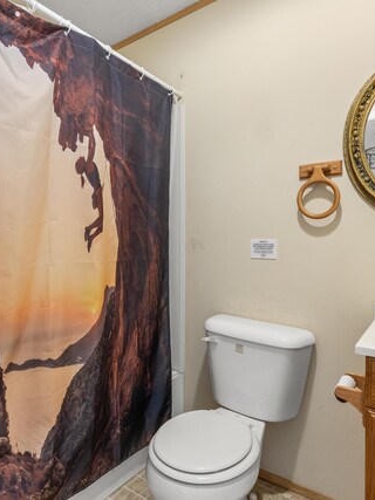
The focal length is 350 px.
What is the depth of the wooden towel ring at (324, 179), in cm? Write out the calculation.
Edges: (319, 162), (319, 220)
True span: about 23.8 cm
Apparent span = 220 - 162 = 58 px
Depth = focal length * true span / apparent span = 350 * 23.8 / 58 = 143.6 cm
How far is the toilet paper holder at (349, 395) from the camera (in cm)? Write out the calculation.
Edges: (359, 374), (360, 413)
True span: about 11.8 cm
Apparent span = sqrt((360 - 359)^2 + (413 - 374)^2) = 39 px
Depth = focal length * true span / apparent span = 350 * 11.8 / 39 = 105.9 cm
